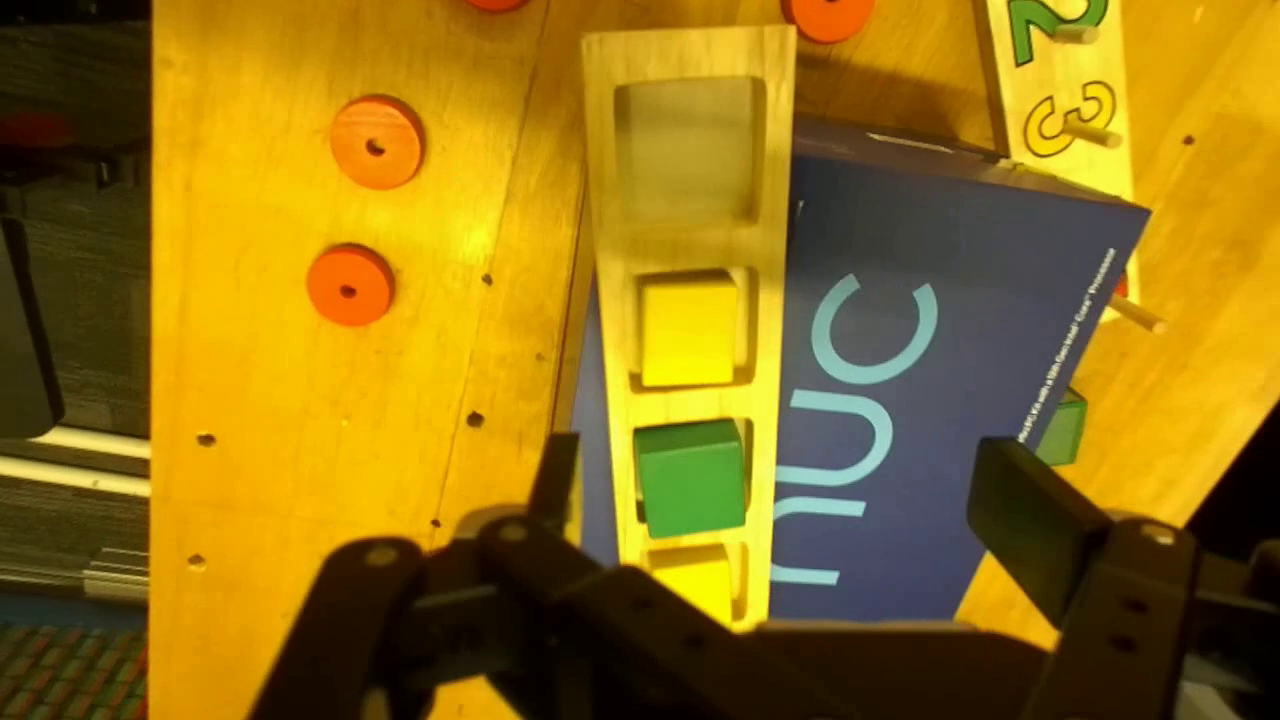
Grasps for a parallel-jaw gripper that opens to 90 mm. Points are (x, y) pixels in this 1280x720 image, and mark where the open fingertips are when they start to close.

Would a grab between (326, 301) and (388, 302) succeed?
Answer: No

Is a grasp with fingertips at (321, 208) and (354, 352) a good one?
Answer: Yes

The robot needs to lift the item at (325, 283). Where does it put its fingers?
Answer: [[292, 246], [413, 319]]

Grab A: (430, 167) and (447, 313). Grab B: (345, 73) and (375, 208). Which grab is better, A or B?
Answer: B

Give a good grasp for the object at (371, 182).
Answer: [[323, 83], [431, 194]]

